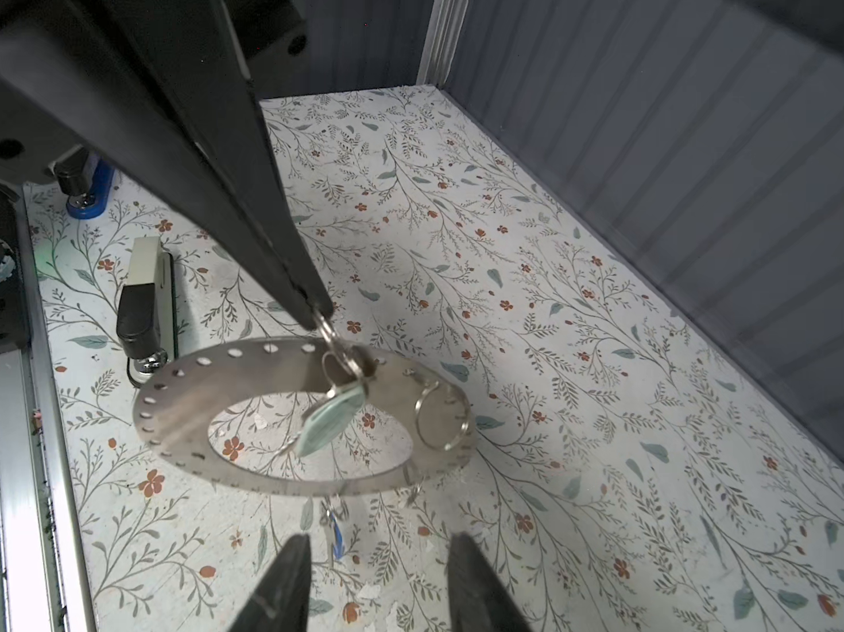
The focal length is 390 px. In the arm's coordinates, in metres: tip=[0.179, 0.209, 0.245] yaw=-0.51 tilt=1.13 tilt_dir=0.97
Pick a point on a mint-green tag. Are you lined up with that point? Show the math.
Mint-green tag: at (331, 425)
Going straight down, the gripper lands at: (316, 618)
Error right in the picture ≈ -0.013 m (measured in the arm's xy plane; from this camera angle, the point appears right of the landing spot)
Error up in the picture ≈ 0.035 m
Picture right, in the arm's axes = (cos(yaw), sin(yaw)) = (cos(-0.51), sin(-0.51)) = (0.873, -0.488)
Picture up, in the arm's axes = (-sin(yaw), cos(yaw)) = (0.488, 0.873)
Move = error right × picture right + error up × picture up = -0.013 × (0.873, -0.488) + 0.035 × (0.488, 0.873) = (0.006, 0.037) m
New position = tip + move = (0.179, 0.209) + (0.006, 0.037) = (0.185, 0.246) m
Length of the move = √(0.006² + 0.037²) = 0.037 m
Lined up (within 0.02 m)? 0.037 ≥ 0.02, so no
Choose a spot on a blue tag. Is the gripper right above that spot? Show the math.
Blue tag: at (339, 546)
Going straight down, the gripper lands at: (316, 618)
Error right in the picture ≈ 0.014 m
Error up in the picture ≈ 0.045 m
Picture right, in the arm's axes = (cos(yaw), sin(yaw)) = (cos(-0.51), sin(-0.51)) = (0.873, -0.488)
Picture up, in the arm's axes = (-sin(yaw), cos(yaw)) = (0.488, 0.873)
Move = error right × picture right + error up × picture up = 0.014 × (0.873, -0.488) + 0.045 × (0.488, 0.873) = (0.034, 0.032) m
New position = tip + move = (0.179, 0.209) + (0.034, 0.032) = (0.213, 0.241) m
Length of the move = √(0.034² + 0.032²) = 0.047 m
Lined up (within 0.02 m)? 0.047 ≥ 0.02, so no
